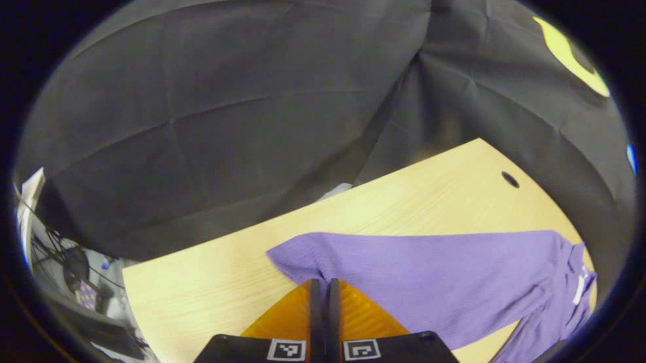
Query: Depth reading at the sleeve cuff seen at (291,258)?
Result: 16.4 cm
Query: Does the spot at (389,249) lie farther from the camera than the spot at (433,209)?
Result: No
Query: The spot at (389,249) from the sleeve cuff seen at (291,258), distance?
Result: 9.3 cm
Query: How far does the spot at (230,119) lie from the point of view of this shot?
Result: 57.7 cm
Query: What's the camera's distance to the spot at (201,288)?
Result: 14.3 cm
